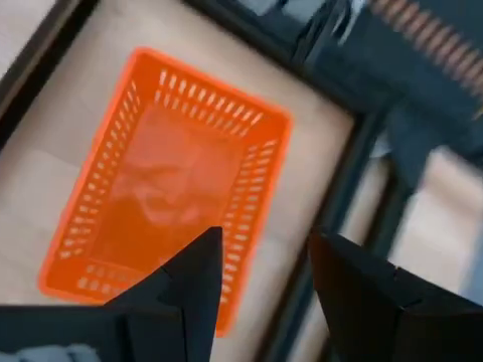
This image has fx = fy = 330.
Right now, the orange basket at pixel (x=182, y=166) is 14.8 cm from the gripper tips.
